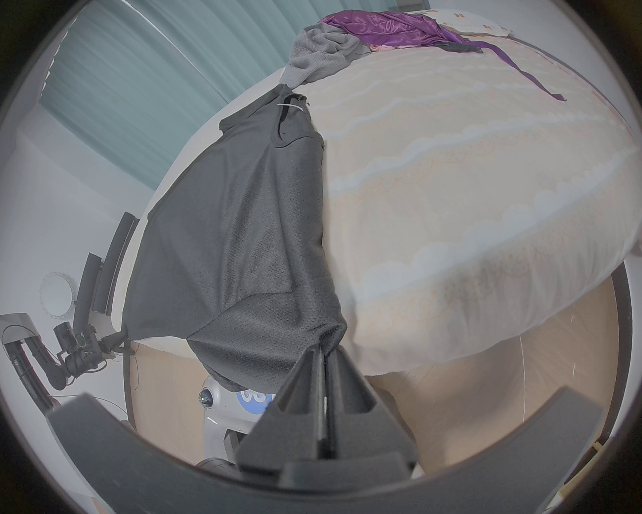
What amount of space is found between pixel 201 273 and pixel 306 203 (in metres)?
0.137

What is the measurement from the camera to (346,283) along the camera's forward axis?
9.6 cm

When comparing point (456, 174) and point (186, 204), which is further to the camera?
point (186, 204)

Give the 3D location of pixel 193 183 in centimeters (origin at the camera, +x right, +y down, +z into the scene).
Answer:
(-21.7, -12.5, 24.2)

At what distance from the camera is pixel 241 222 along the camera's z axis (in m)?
0.149

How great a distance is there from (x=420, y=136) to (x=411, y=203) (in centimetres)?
6.8

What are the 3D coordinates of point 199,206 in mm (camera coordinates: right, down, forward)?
(-170, -70, 206)

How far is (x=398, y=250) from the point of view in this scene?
89mm

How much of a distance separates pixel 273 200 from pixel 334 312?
101 mm

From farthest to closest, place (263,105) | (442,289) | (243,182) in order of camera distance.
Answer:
(263,105) → (243,182) → (442,289)

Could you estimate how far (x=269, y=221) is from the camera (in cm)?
13.2

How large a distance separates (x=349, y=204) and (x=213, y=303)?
146mm

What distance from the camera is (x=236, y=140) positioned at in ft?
0.772

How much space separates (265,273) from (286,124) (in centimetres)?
17.2

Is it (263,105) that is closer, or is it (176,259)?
(176,259)

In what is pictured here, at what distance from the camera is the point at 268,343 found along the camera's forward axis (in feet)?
0.337

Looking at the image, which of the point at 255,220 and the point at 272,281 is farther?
the point at 255,220

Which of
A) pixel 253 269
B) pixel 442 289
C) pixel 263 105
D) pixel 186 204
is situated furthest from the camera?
pixel 263 105

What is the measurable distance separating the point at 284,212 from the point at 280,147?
8.7 cm

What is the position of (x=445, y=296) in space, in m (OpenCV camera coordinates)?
(0.061, 0.019, 0.072)

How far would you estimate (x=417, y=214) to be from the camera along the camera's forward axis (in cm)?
8.9

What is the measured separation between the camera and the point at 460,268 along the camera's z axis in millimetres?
71

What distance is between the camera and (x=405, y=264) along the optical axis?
85 millimetres
